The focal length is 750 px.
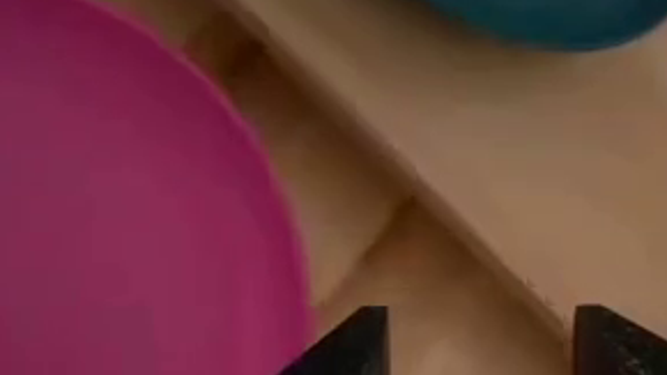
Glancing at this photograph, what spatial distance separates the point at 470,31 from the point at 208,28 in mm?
88

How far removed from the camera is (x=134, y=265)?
23.0 cm

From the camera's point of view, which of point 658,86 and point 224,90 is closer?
point 224,90

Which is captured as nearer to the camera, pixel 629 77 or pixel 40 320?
pixel 40 320

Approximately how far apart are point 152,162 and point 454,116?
0.10 metres

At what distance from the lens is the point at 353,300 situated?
0.861ft

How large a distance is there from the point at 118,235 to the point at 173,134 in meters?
0.03

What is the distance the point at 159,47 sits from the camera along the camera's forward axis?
0.741ft

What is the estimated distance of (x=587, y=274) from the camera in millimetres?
272

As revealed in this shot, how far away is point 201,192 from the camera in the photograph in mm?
237

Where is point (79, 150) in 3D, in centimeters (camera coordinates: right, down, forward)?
(-7.3, -1.0, 22.6)

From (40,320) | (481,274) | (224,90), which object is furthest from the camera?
(481,274)

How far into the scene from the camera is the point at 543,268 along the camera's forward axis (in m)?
0.26

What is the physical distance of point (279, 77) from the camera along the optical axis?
258 millimetres

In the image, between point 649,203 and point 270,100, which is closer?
point 270,100

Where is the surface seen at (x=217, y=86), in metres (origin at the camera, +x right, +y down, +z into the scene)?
(-0.037, -0.033, 0.248)

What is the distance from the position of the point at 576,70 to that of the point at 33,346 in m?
0.21

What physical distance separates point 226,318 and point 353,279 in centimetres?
4.8

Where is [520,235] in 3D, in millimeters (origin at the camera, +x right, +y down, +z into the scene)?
(68, 17, 262)

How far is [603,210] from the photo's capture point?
27.8cm

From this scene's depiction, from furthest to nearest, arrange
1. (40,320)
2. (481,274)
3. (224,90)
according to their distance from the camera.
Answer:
(481,274), (224,90), (40,320)

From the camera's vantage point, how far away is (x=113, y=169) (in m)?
0.23

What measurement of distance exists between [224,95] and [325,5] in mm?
42
